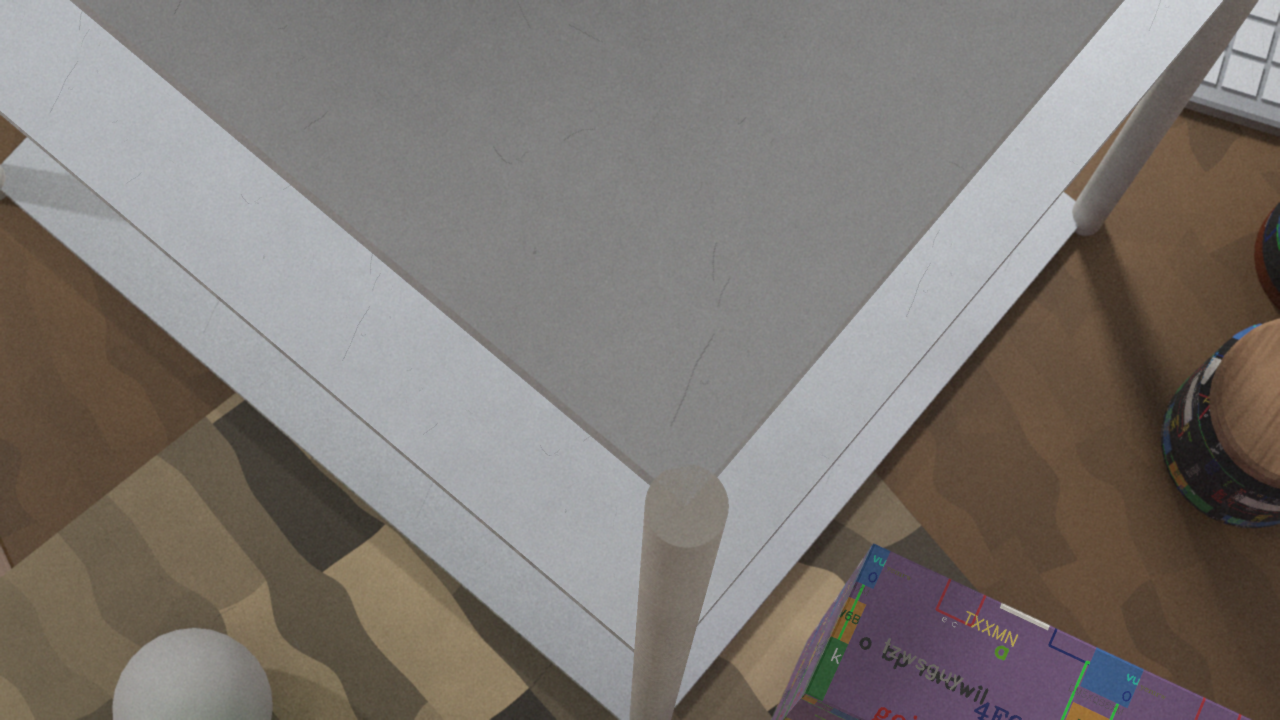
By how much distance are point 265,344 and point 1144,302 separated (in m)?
0.399

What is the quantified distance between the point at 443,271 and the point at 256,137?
46 mm

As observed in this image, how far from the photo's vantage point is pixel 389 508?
107.2 cm

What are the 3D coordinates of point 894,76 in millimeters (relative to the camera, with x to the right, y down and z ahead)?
(50, -56, 478)

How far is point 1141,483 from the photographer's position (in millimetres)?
1090

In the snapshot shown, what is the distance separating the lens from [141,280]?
109.5 centimetres

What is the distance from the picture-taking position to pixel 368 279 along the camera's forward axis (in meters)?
0.782

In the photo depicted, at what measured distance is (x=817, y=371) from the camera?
77.6cm

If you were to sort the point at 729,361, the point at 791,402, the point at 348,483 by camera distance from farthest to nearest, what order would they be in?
the point at 348,483, the point at 791,402, the point at 729,361

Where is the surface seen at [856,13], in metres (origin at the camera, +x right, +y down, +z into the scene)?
(0.043, -0.069, 0.481)

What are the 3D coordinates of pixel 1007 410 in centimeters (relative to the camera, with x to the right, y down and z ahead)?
(16.6, 2.3, 109.7)

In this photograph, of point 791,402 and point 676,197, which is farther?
point 791,402

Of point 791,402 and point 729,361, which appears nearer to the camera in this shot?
point 729,361

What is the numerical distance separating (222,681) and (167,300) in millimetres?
187

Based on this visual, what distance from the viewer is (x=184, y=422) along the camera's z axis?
109.2 centimetres

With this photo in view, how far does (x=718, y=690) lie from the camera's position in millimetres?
1067

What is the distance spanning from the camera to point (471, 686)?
3.497 feet

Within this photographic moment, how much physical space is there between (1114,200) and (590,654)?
11.93 inches

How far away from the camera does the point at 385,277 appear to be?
30.79 inches

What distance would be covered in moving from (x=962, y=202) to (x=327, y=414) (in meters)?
0.388

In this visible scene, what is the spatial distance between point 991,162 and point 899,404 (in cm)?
30.5

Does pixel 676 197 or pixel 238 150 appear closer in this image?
pixel 676 197

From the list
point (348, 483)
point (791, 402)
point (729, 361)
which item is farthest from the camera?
point (348, 483)
